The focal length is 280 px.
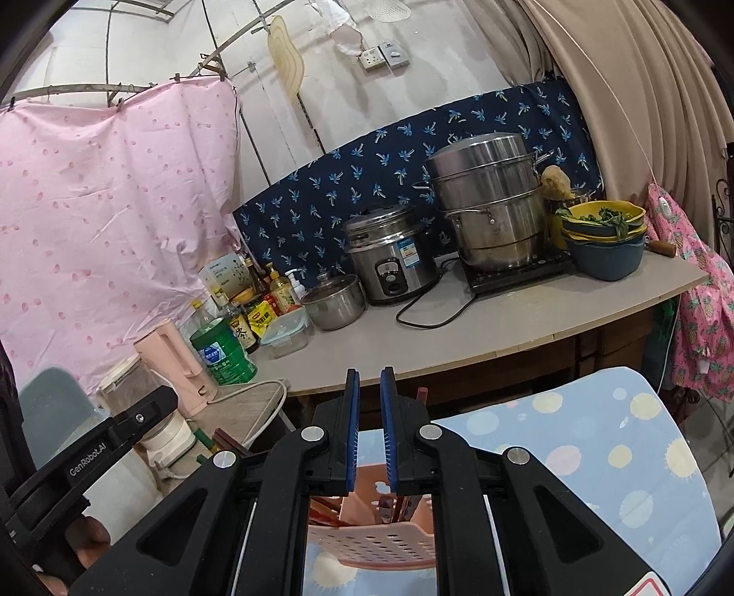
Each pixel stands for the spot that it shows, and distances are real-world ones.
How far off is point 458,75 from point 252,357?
130.2cm

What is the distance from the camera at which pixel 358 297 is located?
33.57 inches

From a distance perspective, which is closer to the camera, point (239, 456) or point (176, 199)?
point (239, 456)

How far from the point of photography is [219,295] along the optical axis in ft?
2.85

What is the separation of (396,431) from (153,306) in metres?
0.91

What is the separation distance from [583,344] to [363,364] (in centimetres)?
54.7

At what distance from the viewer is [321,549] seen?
0.895 ft

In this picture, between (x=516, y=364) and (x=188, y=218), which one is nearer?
(x=516, y=364)

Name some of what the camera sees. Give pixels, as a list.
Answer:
- blue dotted cloth (596, 459)

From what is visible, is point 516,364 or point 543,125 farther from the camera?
point 543,125

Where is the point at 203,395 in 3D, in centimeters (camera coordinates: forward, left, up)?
(62.9, 43.3, -22.9)

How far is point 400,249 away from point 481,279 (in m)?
0.24

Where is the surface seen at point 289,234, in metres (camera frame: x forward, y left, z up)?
(1.126, 0.330, 0.305)

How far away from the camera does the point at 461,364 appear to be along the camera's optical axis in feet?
1.64

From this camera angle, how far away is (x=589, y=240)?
0.47 metres

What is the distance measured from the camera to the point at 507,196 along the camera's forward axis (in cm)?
54.7

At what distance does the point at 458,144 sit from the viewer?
0.56 metres

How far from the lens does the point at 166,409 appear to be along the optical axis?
0.14 meters
